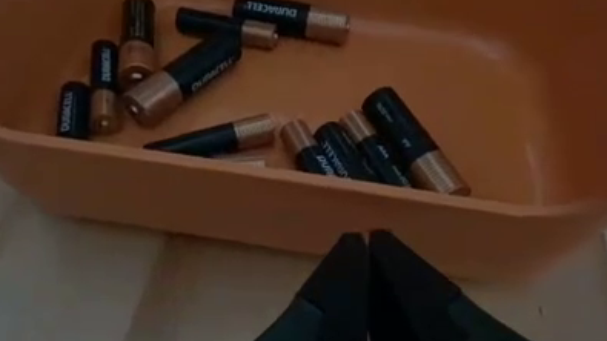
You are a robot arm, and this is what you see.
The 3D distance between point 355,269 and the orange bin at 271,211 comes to 4.0 cm.
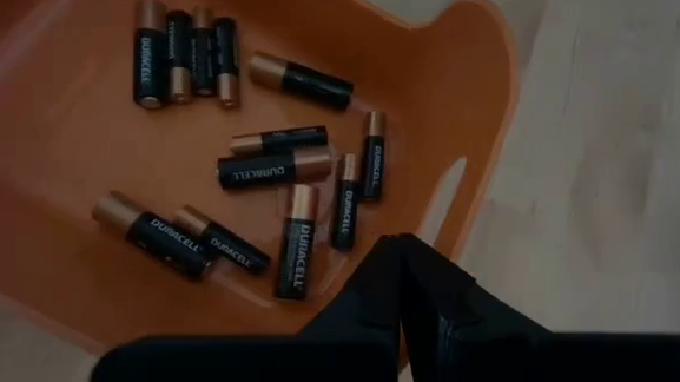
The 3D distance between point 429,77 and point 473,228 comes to 8.0 cm.
